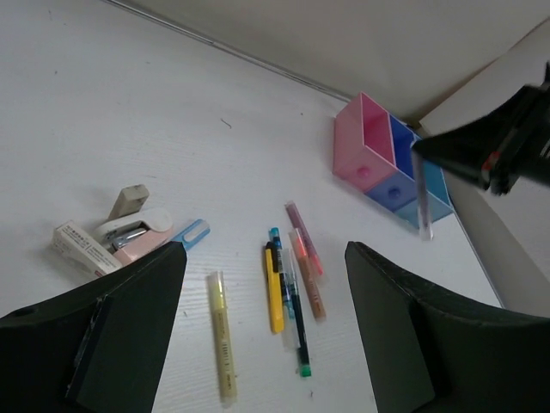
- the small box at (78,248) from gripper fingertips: 18 centimetres
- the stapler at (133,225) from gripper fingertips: 19 centimetres
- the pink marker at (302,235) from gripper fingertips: 29 centimetres
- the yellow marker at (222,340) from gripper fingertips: 19 centimetres
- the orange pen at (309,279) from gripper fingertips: 27 centimetres
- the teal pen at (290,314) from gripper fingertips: 24 centimetres
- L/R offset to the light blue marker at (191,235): Left by 8 centimetres
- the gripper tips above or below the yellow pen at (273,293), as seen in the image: Above
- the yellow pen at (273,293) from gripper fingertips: 23 centimetres
